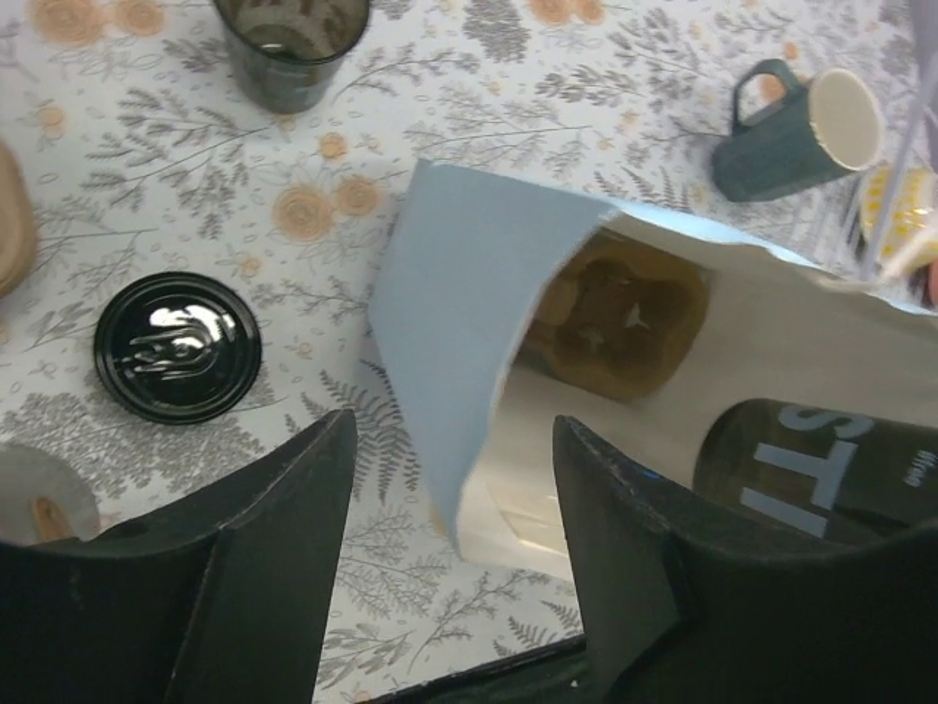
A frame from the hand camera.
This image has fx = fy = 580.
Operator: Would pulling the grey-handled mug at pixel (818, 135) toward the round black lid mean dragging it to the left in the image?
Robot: yes
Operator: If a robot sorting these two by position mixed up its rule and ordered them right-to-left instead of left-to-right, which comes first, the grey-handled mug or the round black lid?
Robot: the grey-handled mug
